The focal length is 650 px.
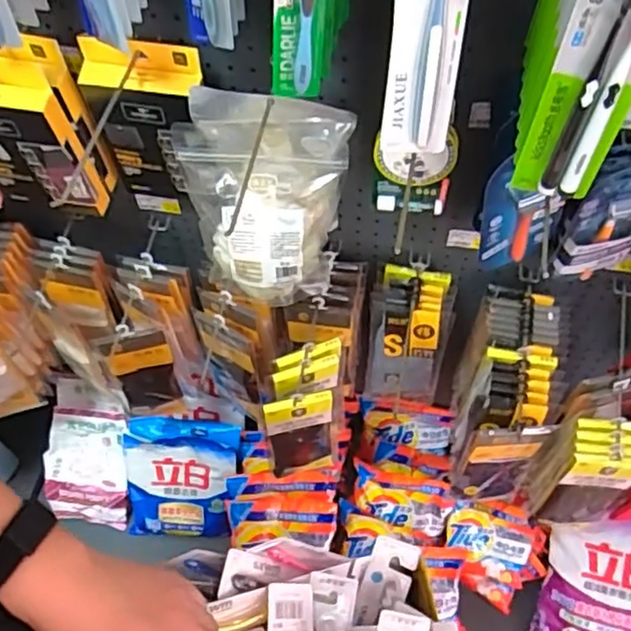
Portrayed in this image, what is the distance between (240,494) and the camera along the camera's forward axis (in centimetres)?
120.4

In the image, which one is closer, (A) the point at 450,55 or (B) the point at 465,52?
(A) the point at 450,55

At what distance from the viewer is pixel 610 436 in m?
0.82

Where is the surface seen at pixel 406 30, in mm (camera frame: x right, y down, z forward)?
(70, -214, 526)

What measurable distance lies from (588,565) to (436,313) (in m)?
0.59

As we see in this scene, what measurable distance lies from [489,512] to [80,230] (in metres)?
0.86

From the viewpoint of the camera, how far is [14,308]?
1028 mm

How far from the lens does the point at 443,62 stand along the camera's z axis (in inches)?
21.48

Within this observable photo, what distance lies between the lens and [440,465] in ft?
4.21

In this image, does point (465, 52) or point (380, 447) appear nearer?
point (465, 52)

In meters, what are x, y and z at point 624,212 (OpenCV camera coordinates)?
(0.342, -0.111, 0.738)

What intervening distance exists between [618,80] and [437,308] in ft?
1.55

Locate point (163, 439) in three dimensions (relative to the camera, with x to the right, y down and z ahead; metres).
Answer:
(-0.290, 0.241, 1.235)

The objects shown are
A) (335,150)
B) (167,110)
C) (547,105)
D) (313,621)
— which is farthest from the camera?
(167,110)

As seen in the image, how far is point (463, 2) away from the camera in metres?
0.51

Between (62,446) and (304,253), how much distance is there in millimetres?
801

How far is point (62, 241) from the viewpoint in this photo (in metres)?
0.99

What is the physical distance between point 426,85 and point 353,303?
408mm

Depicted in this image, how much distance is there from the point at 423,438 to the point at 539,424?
0.49m

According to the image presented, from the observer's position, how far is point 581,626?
3.585 feet

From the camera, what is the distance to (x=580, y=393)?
85.2 cm

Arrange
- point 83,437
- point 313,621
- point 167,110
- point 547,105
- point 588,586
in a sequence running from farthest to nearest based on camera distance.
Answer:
point 83,437 → point 588,586 → point 167,110 → point 313,621 → point 547,105
